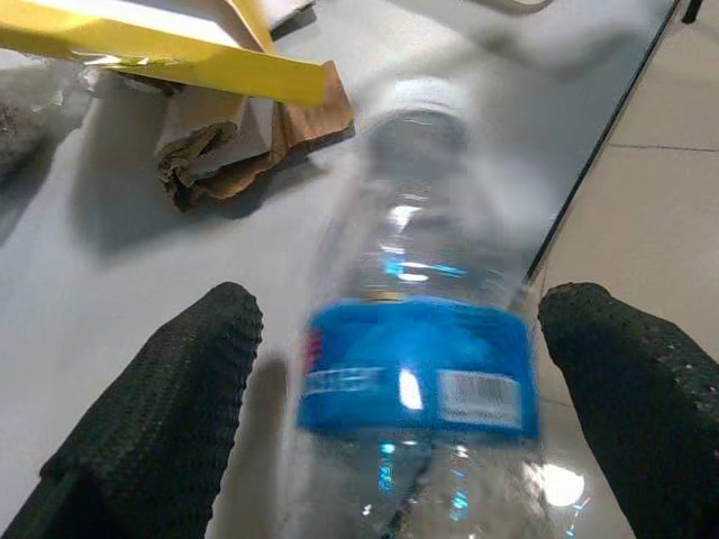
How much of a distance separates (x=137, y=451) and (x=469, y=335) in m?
0.05

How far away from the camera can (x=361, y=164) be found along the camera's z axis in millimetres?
148

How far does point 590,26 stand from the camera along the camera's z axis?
0.15 metres

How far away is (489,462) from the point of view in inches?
2.92

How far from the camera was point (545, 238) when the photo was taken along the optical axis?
0.396ft

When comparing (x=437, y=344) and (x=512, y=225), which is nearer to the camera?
(x=437, y=344)

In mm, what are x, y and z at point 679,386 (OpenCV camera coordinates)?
(43, 16, 61)

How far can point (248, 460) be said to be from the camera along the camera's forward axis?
4.62 inches

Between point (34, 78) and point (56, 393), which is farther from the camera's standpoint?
point (34, 78)

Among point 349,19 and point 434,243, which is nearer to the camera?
point 434,243

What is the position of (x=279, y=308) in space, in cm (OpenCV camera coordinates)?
(-2.5, 1.2, 13.4)

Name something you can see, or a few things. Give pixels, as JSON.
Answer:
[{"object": "clear plastic bottle", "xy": [417, 338]}]

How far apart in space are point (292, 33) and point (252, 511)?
0.18 metres

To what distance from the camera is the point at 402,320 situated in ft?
0.28

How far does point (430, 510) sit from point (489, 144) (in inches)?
4.07

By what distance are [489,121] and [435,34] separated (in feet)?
0.16

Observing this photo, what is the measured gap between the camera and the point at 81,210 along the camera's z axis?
177 mm

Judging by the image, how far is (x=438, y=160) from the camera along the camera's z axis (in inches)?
5.45
